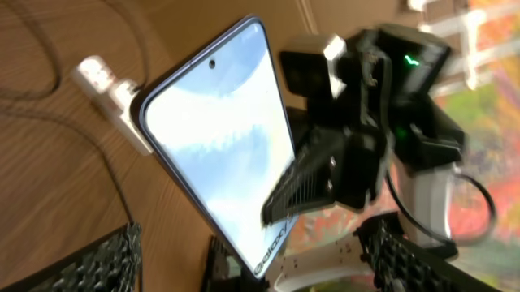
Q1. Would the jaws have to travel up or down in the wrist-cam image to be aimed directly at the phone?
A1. Up

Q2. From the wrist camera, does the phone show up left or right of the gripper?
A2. Left

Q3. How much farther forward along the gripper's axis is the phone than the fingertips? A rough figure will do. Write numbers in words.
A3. Two inches

